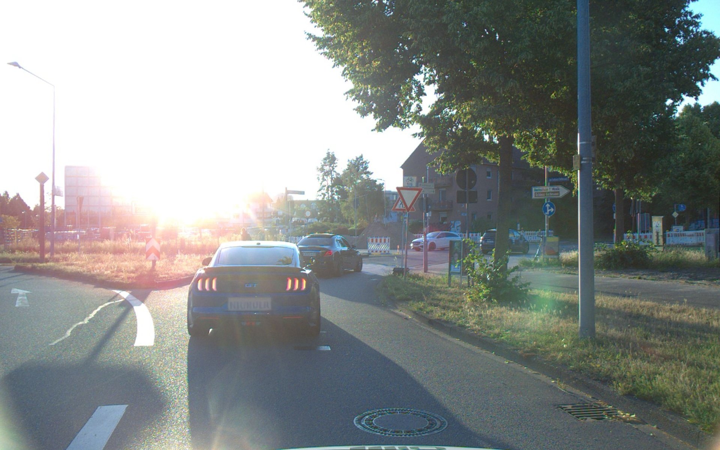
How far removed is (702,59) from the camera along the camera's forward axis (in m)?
9.98

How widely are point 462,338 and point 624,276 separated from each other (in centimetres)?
1130

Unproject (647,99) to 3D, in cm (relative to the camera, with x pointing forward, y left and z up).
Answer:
(967, -449, 186)

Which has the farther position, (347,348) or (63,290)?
(63,290)

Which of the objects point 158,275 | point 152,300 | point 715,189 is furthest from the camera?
point 715,189

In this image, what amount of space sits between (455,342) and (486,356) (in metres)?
1.05

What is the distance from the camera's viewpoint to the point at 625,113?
33.5 ft

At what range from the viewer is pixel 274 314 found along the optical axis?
793 centimetres

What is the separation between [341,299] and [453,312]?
4.02 metres

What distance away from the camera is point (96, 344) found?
829 cm

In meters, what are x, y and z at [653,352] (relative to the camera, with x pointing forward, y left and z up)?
(7.01, -3.33, -1.45)

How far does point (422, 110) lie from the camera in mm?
15389

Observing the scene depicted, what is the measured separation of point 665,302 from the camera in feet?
37.5

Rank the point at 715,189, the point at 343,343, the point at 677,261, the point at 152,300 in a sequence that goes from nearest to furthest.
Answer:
the point at 343,343, the point at 152,300, the point at 677,261, the point at 715,189

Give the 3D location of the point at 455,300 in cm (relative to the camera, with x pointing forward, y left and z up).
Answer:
(1283, -189, -160)

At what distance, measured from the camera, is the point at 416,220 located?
7829cm

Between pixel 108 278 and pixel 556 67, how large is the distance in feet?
47.9

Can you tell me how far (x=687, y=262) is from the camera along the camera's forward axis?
22387 millimetres

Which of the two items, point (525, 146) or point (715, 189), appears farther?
point (715, 189)

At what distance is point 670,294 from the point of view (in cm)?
1345

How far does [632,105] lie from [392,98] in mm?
5539

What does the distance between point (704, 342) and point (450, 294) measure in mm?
6811

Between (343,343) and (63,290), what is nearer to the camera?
(343,343)
